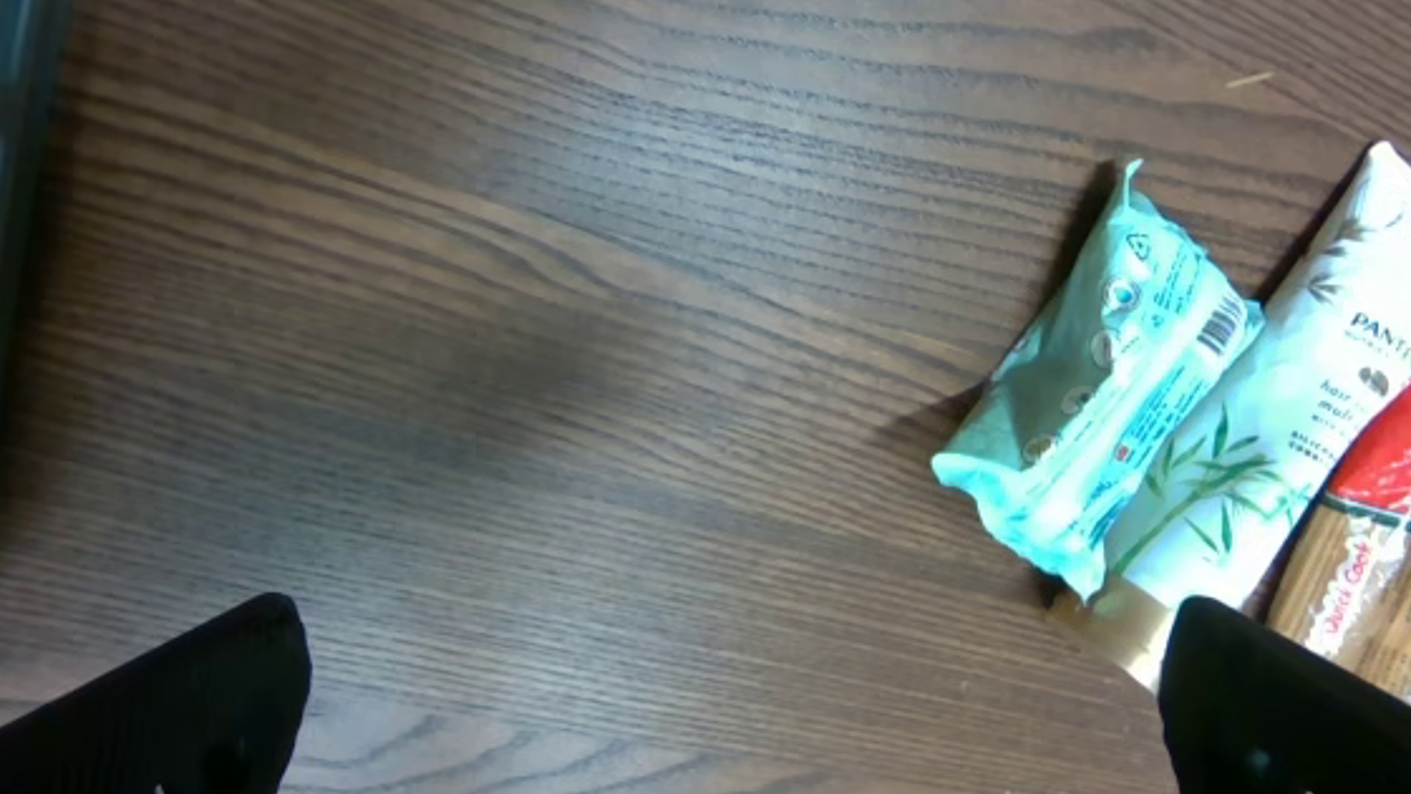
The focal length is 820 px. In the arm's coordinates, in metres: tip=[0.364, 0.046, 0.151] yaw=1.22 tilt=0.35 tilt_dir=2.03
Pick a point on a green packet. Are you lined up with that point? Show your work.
Green packet: at (1130, 346)
Where the gripper would land: (590, 357)
Offset right in the picture: about 0.169 m
Offset up in the picture: about 0.002 m
Picture right, in the arm's axes = (cos(yaw), sin(yaw)) = (cos(1.22), sin(1.22)) = (0.344, 0.939)
Picture up, in the arm's axes = (-sin(yaw), cos(yaw)) = (-0.939, 0.344)
Move = offset right * picture right + offset up * picture up = 0.169 * (0.344, 0.939) + 0.002 * (-0.939, 0.344) = (0.056, 0.159) m
Target = tip + move = (0.364, 0.046) + (0.056, 0.159) = (0.420, 0.205) m
Length of the move = sqrt(0.056^2 + 0.159^2) = 0.169 m
Lined up (within 0.02 m)? 0.169 >= 0.02, so no
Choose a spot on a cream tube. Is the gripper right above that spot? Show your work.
Cream tube: at (1392, 286)
Where the gripper would land: (590, 357)
Offset right in the picture: about 0.282 m
Offset up in the picture: about 0.019 m
Picture right, in the arm's axes = (cos(yaw), sin(yaw)) = (cos(1.22), sin(1.22)) = (0.344, 0.939)
Picture up, in the arm's axes = (-sin(yaw), cos(yaw)) = (-0.939, 0.344)
Move = offset right * picture right + offset up * picture up = 0.282 * (0.344, 0.939) + 0.019 * (-0.939, 0.344) = (0.079, 0.271) m
Target = tip + move = (0.364, 0.046) + (0.079, 0.271) = (0.443, 0.317) m
Length of the move = sqrt(0.079^2 + 0.271^2) = 0.282 m
Lined up (within 0.02 m)? 0.282 >= 0.02, so no
